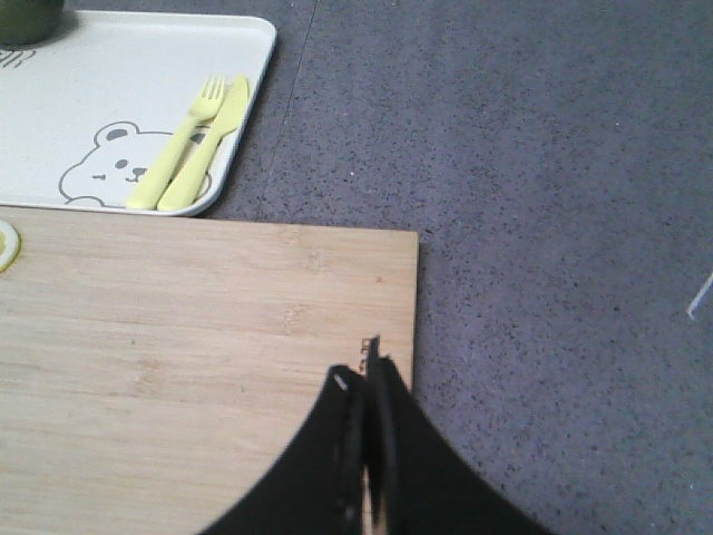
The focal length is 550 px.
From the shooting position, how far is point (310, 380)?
0.29 m

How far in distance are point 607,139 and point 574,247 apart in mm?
120

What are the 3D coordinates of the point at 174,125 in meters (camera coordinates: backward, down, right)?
(-0.457, -0.107, -0.148)

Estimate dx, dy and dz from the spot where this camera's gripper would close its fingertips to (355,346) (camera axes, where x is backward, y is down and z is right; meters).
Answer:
(-0.190, 0.019, -0.001)

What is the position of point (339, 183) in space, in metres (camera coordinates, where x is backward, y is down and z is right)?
(-0.412, -0.054, -0.010)

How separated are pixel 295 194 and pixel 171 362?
0.16m

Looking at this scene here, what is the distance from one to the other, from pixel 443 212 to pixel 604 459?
184 millimetres

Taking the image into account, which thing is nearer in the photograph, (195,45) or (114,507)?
(114,507)

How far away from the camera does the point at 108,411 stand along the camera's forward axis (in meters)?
0.29

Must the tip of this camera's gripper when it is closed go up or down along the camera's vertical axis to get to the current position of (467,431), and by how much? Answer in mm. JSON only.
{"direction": "down", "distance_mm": 62}

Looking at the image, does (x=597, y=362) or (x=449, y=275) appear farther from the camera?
(x=449, y=275)

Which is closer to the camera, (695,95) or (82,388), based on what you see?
(82,388)

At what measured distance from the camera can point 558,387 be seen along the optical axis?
0.30 metres

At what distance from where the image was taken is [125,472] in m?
0.27

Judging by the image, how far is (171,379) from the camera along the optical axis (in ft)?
0.98

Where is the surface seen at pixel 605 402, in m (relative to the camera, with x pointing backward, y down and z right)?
(-0.299, 0.080, 0.136)

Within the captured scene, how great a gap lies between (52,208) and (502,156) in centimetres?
33.0

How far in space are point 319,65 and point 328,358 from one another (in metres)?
0.32

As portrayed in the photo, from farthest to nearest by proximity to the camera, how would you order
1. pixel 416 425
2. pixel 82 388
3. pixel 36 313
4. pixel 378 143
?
pixel 378 143 > pixel 36 313 > pixel 82 388 > pixel 416 425

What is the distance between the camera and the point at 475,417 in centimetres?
29.5

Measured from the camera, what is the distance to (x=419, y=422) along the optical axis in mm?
87

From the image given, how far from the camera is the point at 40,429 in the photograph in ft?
0.93

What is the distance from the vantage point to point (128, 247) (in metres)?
0.36

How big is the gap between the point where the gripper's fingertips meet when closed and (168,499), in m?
0.19

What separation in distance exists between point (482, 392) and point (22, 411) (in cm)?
24.5

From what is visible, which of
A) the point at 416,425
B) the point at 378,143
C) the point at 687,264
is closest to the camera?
the point at 416,425

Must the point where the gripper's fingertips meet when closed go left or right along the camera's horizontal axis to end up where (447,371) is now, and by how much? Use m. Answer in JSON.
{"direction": "right", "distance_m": 0.051}
